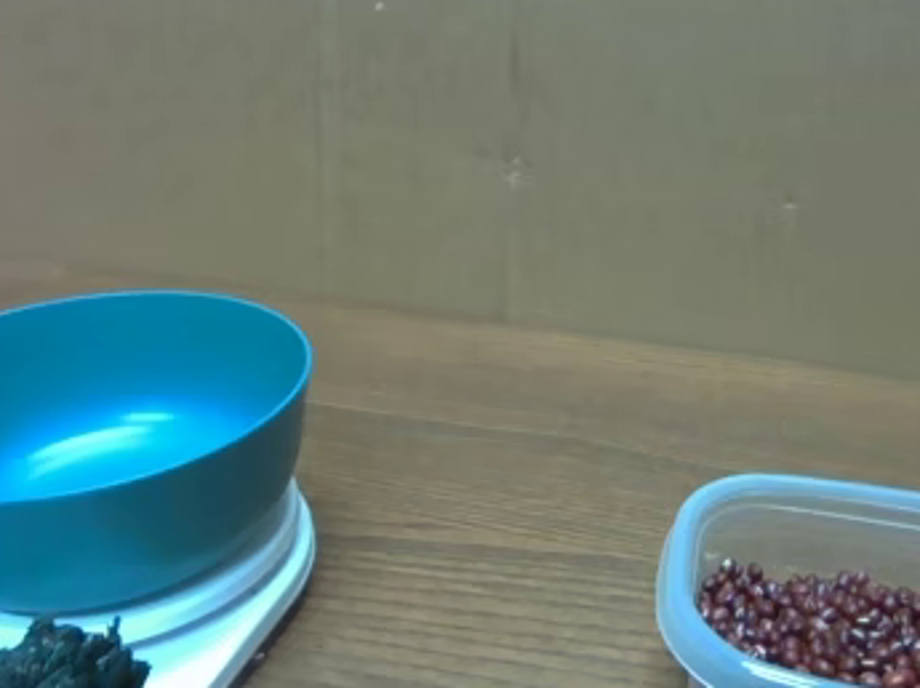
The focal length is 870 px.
Hey, the gripper's getting a bit close to the blue bowl @ (x=57, y=452) — which way should it scoot sideways to line up?
(A) right
(B) left
(B)
Looking at this image, if the gripper moves 20 inches forward, will the fingertips stop short of the blue bowl @ (x=57, y=452)?
(A) No
(B) Yes
(A)
